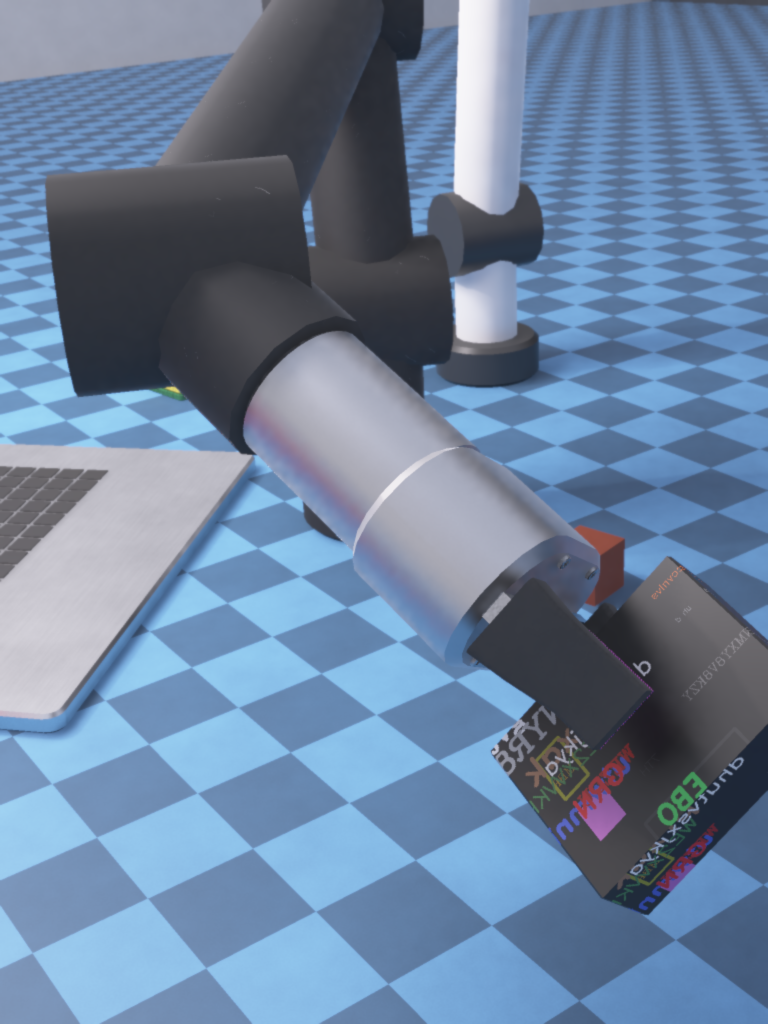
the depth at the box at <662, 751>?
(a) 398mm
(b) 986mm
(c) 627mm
a
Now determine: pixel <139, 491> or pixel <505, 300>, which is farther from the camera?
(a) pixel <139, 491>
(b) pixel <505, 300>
b
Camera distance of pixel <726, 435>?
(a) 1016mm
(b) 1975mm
a
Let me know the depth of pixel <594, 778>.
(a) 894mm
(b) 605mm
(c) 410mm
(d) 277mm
c
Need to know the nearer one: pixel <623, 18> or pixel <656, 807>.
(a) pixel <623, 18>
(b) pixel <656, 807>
b
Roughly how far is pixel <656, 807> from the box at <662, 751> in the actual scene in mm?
17mm
